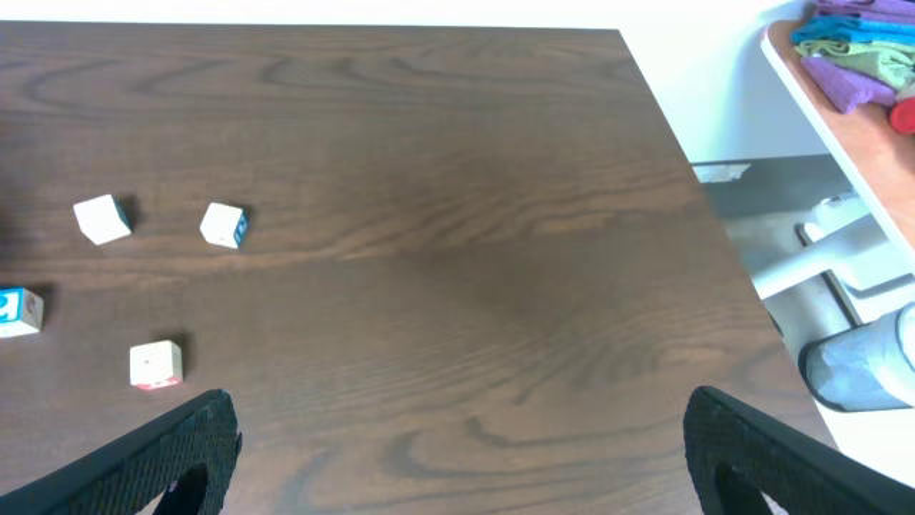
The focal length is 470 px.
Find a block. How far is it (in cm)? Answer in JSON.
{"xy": [100, 213], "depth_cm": 41.9}
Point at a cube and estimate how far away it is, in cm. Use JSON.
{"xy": [223, 226], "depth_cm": 44.0}
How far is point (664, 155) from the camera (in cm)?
64.6
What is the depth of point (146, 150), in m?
0.488
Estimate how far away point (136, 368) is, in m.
0.371
